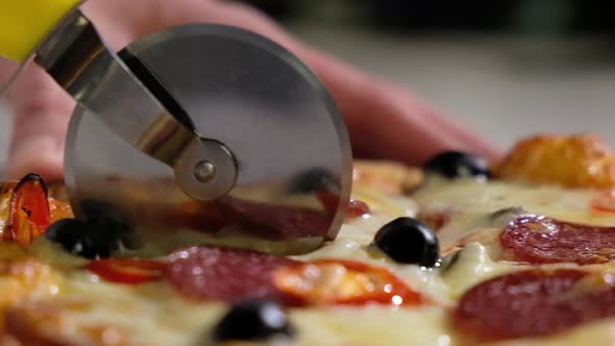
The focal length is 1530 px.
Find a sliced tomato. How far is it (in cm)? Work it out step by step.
Position in the image: (344, 283)
Edge pixels: (274, 277), (419, 294)
Span in the image = √((419 − 274)² + (294 − 277)²) = 146 px
True span ≈ 3.3 cm
Depth = focal length × true span ÷ span in the image = 1530 × 3.3 ÷ 146 = 34.6 cm
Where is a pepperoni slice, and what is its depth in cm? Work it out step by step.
Position in the image: (227, 274)
Edge pixels: (168, 269), (299, 302)
Span in the image = √((299 − 168)² + (302 − 269)²) = 135 px
True span ≈ 3.1 cm
Depth = focal length × true span ÷ span in the image = 1530 × 3.1 ÷ 135 = 35.1 cm
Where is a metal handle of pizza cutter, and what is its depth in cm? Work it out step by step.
Position in the image: (126, 120)
Edge pixels: (53, 32), (228, 189)
Span in the image = √((228 − 53)² + (189 − 32)²) = 235 px
True span ≈ 5.4 cm
Depth = focal length × true span ÷ span in the image = 1530 × 5.4 ÷ 235 = 35.2 cm
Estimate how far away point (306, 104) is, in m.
0.371
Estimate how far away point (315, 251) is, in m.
0.377
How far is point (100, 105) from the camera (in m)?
0.350
